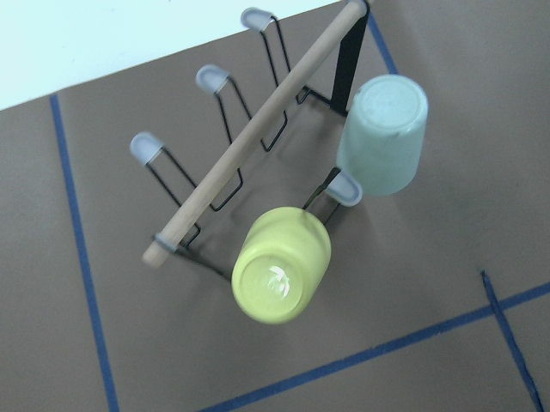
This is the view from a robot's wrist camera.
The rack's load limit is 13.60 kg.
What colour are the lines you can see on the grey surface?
Blue.
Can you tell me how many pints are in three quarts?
There are six pints in three quarts.
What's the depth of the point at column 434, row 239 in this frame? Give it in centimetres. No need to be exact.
43 cm
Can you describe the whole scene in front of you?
I see a rack with a pale bar and dark wire hooks with light tips, standing on a grey surface marked with blue lines. A yellow-green cup and a pale blue-green cup hang upside down on the rack. A white area fills the top left of the view.
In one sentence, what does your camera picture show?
It shows a cup rack holding two pastel cups above a grey surface with blue lines.
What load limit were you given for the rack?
The rack's load limit is 13.60 kg.
